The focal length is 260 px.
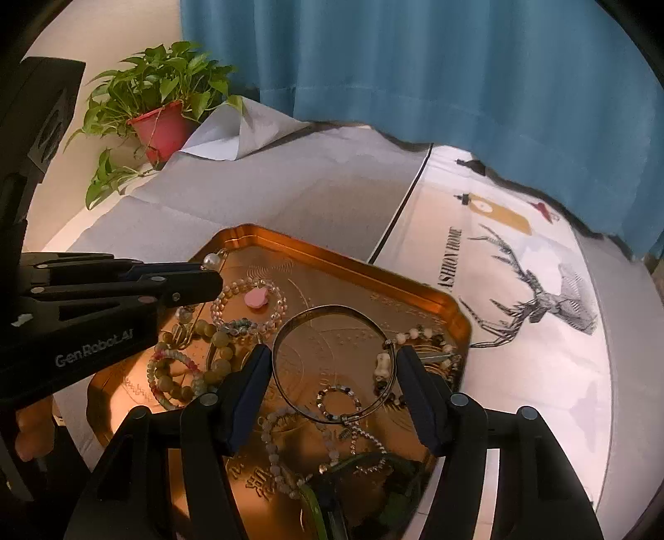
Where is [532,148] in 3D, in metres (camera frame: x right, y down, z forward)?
(0.340, -0.225, 0.291)

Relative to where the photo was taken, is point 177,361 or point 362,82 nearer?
point 177,361

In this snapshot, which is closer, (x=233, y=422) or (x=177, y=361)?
(x=233, y=422)

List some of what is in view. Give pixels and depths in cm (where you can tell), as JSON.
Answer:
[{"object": "pink charm", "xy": [255, 299], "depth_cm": 20.7}, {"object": "red pot", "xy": [160, 125], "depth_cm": 36.0}, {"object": "thin metal bangle", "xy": [332, 310]}]

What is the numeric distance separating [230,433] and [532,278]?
1.042ft

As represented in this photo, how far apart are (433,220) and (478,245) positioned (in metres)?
0.064

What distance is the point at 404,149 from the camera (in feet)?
1.501

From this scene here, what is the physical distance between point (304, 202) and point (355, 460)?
28.8cm

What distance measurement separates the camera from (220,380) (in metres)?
0.157

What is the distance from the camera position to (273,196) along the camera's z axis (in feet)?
1.078

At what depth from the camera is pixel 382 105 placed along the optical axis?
0.422 m

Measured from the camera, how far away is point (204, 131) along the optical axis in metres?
0.426

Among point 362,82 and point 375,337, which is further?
point 362,82

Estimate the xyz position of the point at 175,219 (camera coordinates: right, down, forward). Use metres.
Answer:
(-0.220, -0.085, 0.302)

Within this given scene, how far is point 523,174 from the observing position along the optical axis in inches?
13.03

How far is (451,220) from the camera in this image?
297 mm

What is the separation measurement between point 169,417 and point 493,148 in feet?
1.760

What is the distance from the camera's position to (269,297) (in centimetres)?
21.4
